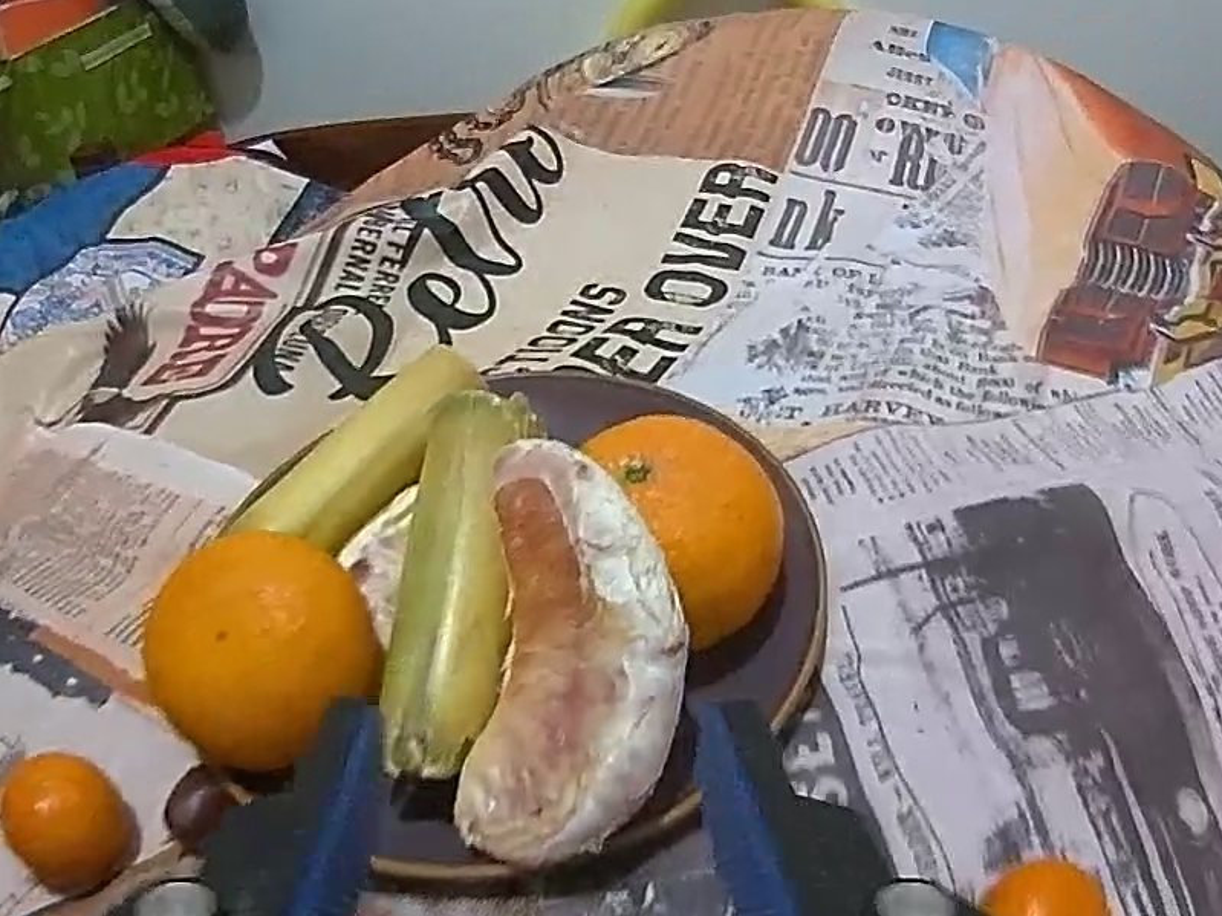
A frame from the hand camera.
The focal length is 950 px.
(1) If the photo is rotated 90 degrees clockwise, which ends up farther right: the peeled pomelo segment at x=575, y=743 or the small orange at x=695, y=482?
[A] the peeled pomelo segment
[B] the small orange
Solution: [B] the small orange
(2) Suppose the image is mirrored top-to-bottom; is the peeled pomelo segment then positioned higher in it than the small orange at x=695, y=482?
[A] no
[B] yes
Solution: [B] yes
